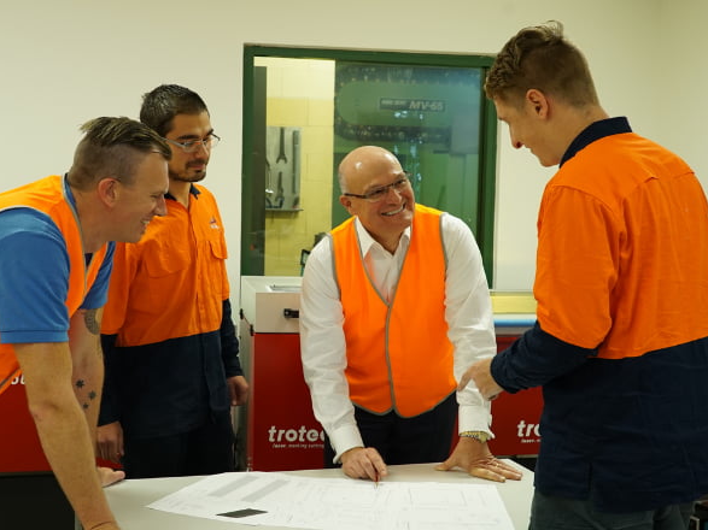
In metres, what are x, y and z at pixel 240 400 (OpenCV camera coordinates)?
(-0.36, 0.43, 2.43)

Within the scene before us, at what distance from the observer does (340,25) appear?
378cm

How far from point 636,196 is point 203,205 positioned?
1.48 meters

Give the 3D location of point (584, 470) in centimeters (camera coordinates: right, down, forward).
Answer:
(36, 32, 119)

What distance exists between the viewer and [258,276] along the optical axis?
3.75 metres

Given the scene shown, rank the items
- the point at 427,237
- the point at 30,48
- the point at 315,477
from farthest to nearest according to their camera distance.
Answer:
the point at 30,48 → the point at 427,237 → the point at 315,477

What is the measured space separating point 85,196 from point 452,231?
1000 mm

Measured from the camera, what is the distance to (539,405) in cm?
290

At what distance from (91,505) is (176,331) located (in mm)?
853

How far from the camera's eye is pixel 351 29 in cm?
379

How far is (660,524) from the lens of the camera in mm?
1230

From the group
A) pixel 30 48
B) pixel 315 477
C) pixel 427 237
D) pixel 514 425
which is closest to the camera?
pixel 315 477

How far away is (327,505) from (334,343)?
0.53 metres

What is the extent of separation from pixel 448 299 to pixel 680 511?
3.08 feet

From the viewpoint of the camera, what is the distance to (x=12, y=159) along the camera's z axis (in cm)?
351

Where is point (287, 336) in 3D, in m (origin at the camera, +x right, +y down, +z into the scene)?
(-0.23, 0.25, 2.64)

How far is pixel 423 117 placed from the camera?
13.4 ft

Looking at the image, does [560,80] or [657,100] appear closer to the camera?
[560,80]

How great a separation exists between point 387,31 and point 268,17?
1.97 ft

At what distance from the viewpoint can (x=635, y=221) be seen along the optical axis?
1.14 m

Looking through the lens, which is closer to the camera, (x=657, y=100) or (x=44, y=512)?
(x=44, y=512)

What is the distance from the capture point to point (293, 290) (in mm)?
2712

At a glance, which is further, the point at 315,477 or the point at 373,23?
the point at 373,23
